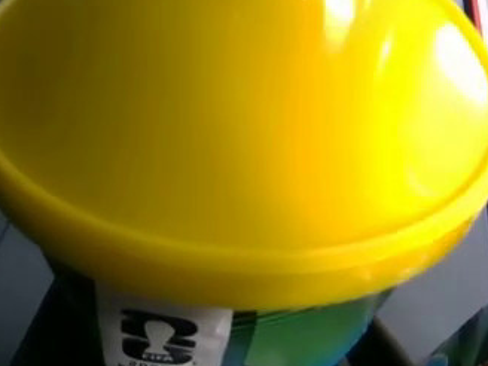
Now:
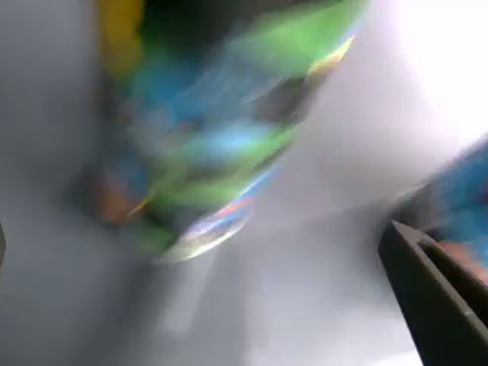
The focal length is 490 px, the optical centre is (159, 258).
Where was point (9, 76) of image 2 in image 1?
[21, 317]
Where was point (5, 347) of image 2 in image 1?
out of view
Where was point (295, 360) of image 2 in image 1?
out of view
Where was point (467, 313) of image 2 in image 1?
on the gripper
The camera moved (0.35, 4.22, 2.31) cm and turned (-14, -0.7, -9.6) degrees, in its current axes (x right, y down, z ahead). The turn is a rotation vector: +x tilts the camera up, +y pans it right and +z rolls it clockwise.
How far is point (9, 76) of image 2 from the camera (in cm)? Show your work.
Match in image 1: (21, 317)
Lens distortion: small
With the camera's turn undone = (21, 317) rotated by (14, 0.7, 9.6) degrees = (29, 174)
Disparity in y = 174 - 76 = 98 px
Pixels from centre = 174 - 258 = -84 px
Depth = (focal length × move down - pixels from centre × move ahead) / disparity = (490 × 4.22 - (-84) × 2.31) / 98 = (2067.8 - (-194.04)) / 98 = 2261.84 / 98 = 23.1 cm
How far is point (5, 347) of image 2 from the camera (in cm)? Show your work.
Match in image 1: out of view, so can't triangulate
Estimated depth ≈ 19.8 cm
